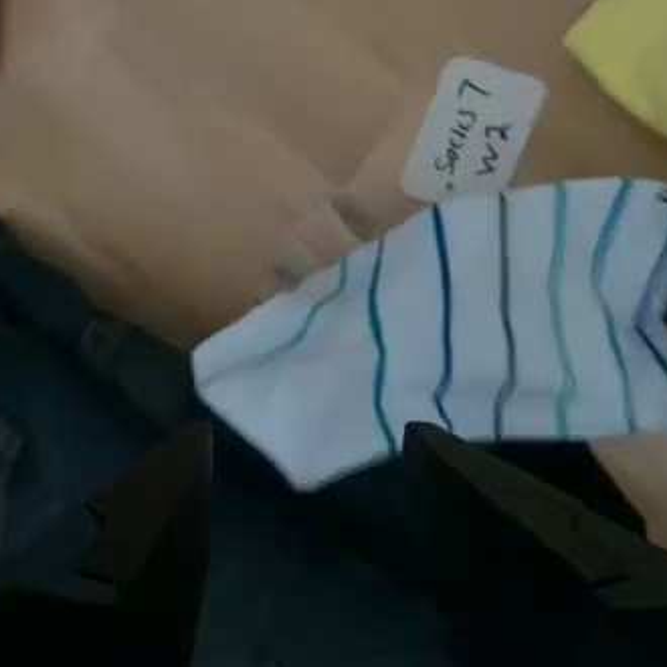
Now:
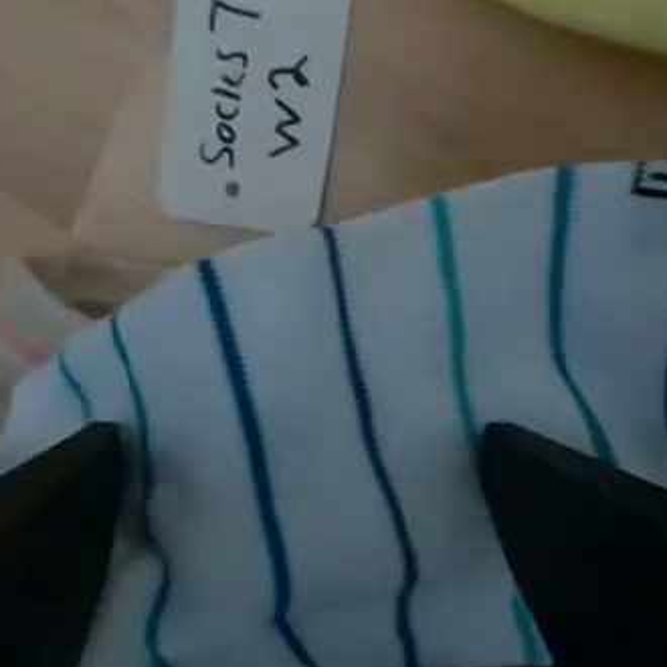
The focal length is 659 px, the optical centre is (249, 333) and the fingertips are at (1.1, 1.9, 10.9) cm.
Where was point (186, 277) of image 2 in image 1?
[424, 218]
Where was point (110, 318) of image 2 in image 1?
[378, 240]
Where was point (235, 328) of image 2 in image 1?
[447, 247]
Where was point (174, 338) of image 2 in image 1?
[411, 252]
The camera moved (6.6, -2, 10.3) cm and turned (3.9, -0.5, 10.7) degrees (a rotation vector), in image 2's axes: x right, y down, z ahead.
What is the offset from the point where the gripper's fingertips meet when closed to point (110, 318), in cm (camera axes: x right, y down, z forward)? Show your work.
In image 1: (378, 240)
Lens distortion: small
Without the rotation = (378, 240) rotated by (-3.9, 0.5, -10.7) degrees = (368, 262)
Disparity in x = 368 − 110 = 258 px
Pixels from centre = 368 − 249 = 119 px
Depth = (focal length × move right − pixels from centre × move ahead) ÷ disparity = (659 × 6.6 − 119 × 10.3) ÷ 258 = (4349.4 − 1225.7) ÷ 258 = 3123.7 ÷ 258 = 12.1 cm
Right of the camera = (x − centre x) × depth ÷ focal length = (110 − 249) × 12.1 ÷ 659 = -2.6 cm
Down from the camera = (y − centre y) × depth ÷ focal length = (318 − 333) × 12.1 ÷ 659 = -0.3 cm
Offset = (right, down, depth) − fingertips = (-2.6, -0.3, 12.1) − (1.1, 1.9, 10.9) = (-3.7, -2.2, 1.2) cm
Would closing now pinch that exact spot? no
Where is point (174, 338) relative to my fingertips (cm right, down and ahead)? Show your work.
In image 1: (411, 252)
Lens distortion: small
Without the rotation = (411, 252) rotated by (-3.9, 0.5, -10.7) degrees = (402, 268)
Disparity in x = 402 − 174 = 228 px
Pixels from centre = 402 − 249 = 153 px
Depth = (focal length × move right − pixels from centre × move ahead) ÷ disparity = (659 × 6.6 − 153 × 10.3) ÷ 228 = (4349.4 − 1575.9) ÷ 228 = 2773.5 ÷ 228 = 12.2 cm
Right of the camera = (x − centre x) × depth ÷ focal length = (174 − 249) × 12.2 ÷ 659 = -1.4 cm
Down from the camera = (y − centre y) × depth ÷ focal length = (338 − 333) × 12.2 ÷ 659 = 0.1 cm
Offset = (right, down, depth) − fingertips = (-1.4, 0.1, 12.2) − (1.1, 1.9, 10.9) = (-2.5, -1.8, 1.3) cm
Would closing now pinch that exact spot? no
